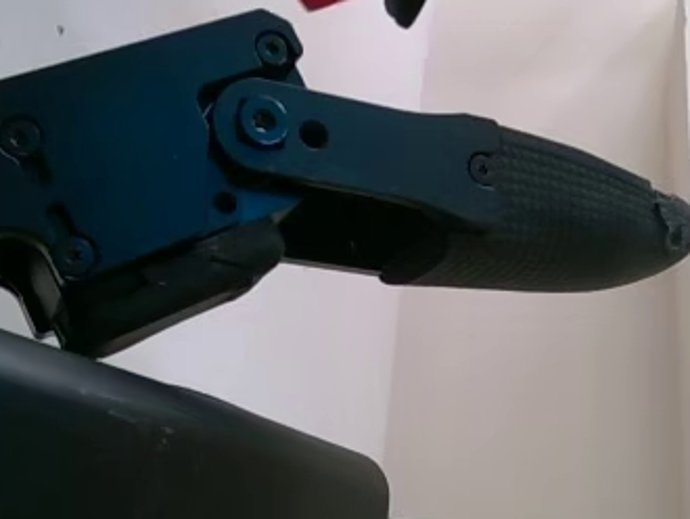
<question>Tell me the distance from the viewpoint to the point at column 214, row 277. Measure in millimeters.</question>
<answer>About 85mm.</answer>
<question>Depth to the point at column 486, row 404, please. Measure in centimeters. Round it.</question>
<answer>About 68cm.</answer>
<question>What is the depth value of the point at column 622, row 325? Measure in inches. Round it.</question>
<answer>About 26in.</answer>
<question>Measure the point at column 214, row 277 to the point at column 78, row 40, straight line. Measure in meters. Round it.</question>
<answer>About 0.21m.</answer>
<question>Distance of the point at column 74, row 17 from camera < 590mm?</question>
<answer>Yes.</answer>
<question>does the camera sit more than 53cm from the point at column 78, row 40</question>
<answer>No.</answer>
